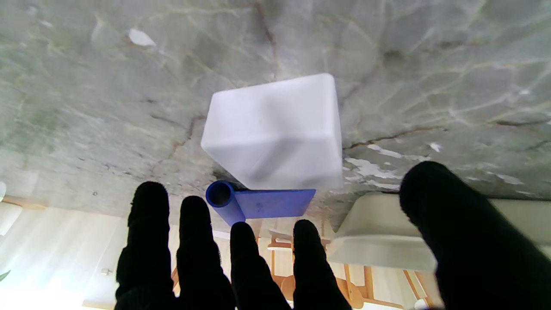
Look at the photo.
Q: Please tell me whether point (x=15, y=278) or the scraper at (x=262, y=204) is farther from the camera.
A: point (x=15, y=278)
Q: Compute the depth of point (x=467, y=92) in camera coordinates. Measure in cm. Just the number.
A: 9.5
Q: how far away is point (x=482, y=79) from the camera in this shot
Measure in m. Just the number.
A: 0.088
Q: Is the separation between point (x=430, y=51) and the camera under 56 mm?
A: no
